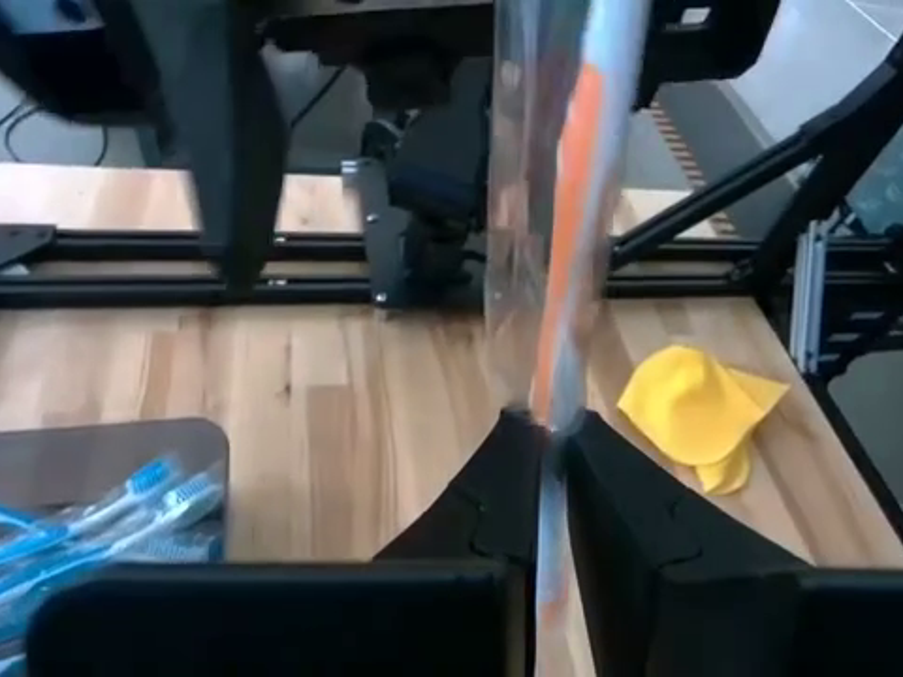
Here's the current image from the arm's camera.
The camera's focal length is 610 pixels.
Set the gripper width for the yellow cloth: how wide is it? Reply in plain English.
Around 4.3 inches across.
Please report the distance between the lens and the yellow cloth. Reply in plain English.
I'd estimate 20.9 inches.
